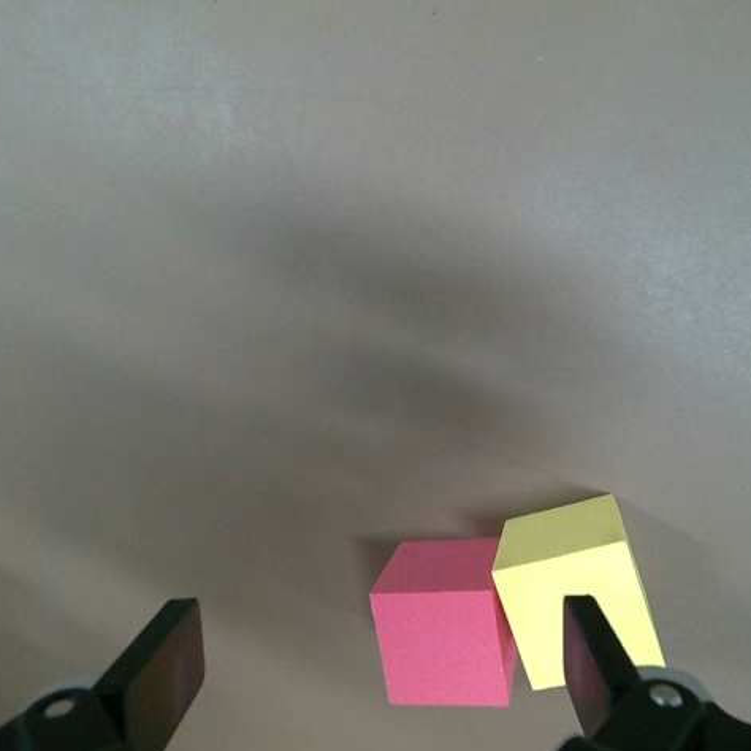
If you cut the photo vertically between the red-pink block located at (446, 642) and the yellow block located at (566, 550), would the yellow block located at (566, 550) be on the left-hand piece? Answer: no
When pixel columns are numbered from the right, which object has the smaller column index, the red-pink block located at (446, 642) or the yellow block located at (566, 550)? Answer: the yellow block
